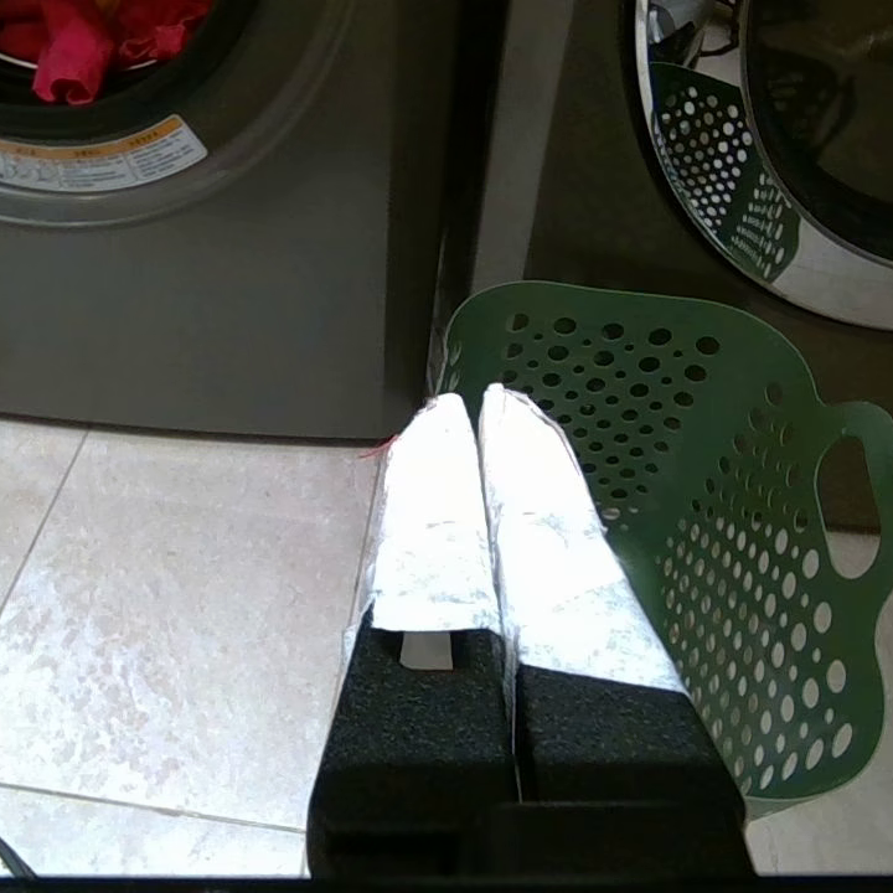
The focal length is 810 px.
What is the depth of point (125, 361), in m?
0.83
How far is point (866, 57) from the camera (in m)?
0.50
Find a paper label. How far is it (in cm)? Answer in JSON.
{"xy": [111, 165], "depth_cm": 64.5}
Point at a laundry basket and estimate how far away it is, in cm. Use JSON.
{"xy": [672, 382], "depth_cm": 69.7}
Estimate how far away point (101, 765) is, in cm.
70.6
